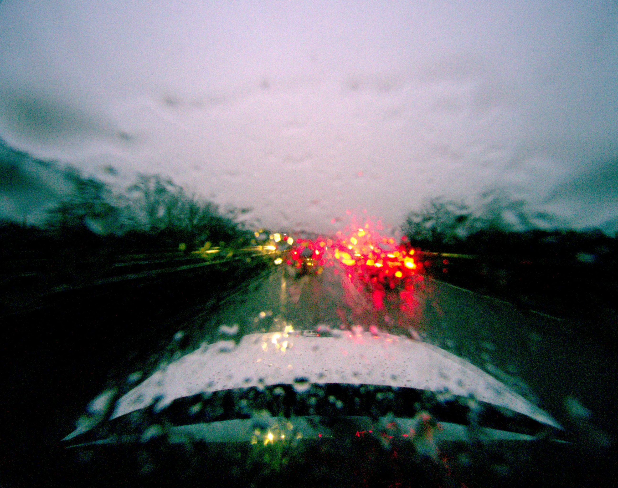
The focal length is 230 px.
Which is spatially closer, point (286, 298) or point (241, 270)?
point (286, 298)

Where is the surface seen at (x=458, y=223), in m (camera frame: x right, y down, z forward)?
(17.59, -2.29, 27.94)

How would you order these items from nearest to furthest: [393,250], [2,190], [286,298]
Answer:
[286,298]
[393,250]
[2,190]

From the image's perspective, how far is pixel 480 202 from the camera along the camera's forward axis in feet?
56.3

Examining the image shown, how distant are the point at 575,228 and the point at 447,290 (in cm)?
792

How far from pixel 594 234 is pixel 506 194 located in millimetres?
7654

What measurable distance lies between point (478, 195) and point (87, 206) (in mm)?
50121

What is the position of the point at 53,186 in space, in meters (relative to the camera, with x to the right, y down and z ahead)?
(-35.10, -7.42, 31.17)

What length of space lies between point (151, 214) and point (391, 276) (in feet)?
145

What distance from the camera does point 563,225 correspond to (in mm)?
10243

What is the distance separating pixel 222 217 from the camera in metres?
45.0

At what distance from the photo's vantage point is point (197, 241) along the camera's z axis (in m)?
33.5

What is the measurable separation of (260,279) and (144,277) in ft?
15.2

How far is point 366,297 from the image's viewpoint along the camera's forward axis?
659 centimetres

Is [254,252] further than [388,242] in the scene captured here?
Yes

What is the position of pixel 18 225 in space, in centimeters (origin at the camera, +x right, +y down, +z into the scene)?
(-4019, -236, 3155)

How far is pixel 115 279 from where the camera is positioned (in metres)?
4.49

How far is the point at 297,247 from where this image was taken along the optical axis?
37.1 feet

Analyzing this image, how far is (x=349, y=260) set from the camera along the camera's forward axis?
62.3ft

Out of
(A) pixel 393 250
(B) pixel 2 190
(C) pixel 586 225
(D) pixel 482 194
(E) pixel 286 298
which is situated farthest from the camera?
(B) pixel 2 190

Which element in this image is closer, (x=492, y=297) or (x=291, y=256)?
(x=492, y=297)

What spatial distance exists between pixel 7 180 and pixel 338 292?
48.5 m

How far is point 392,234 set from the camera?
29.4 feet
